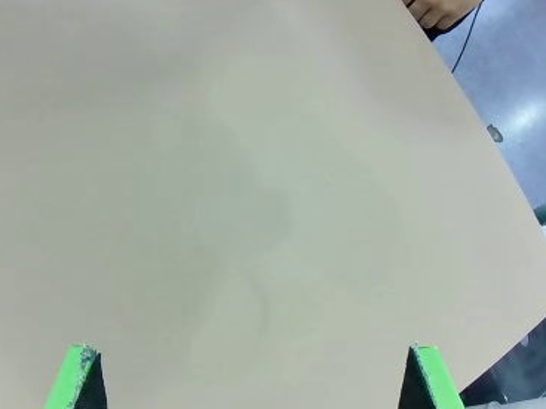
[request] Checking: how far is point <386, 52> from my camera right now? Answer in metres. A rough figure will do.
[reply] 0.49 metres
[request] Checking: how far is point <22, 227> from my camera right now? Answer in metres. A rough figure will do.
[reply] 0.31 metres
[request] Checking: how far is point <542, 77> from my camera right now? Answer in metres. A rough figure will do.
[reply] 2.25 metres
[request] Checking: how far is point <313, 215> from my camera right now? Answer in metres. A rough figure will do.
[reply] 0.39 metres
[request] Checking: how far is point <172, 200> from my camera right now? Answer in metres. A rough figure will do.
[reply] 0.35 metres
